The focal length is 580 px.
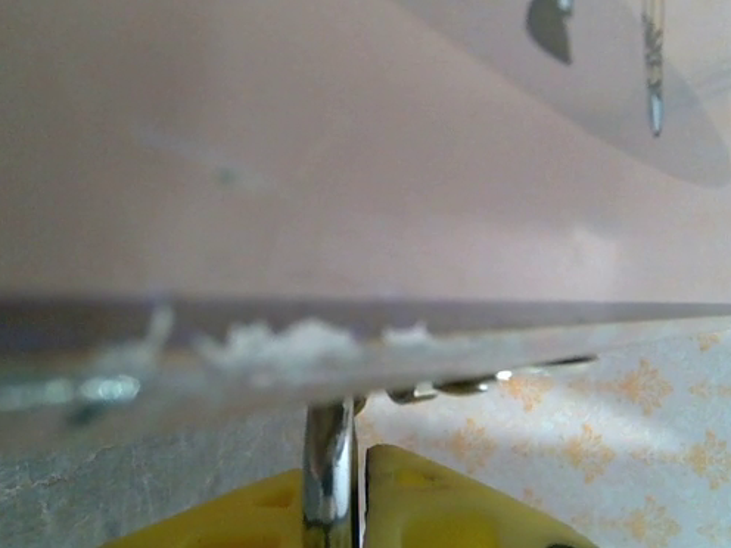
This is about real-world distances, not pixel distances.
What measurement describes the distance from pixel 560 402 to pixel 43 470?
0.568m

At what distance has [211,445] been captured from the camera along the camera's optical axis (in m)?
0.314

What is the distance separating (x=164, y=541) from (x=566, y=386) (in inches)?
25.09

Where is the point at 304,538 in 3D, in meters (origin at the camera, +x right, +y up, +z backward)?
(-0.007, -0.031, -0.067)

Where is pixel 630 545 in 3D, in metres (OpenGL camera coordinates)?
(0.274, -0.282, -0.612)

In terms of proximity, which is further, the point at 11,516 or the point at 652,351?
the point at 652,351

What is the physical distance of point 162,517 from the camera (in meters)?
0.258

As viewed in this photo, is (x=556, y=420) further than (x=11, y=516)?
Yes

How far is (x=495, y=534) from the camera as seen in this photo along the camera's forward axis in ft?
0.221

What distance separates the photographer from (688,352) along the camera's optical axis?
0.636m

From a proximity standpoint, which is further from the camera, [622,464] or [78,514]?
[622,464]

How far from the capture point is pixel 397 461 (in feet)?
0.279

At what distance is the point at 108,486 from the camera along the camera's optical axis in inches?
8.41

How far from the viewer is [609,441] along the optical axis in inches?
24.85

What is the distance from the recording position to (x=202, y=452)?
300 mm

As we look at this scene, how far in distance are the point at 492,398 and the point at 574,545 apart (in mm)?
610

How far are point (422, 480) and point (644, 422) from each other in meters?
0.636

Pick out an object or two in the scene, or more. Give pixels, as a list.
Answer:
- pink tin (322,133)
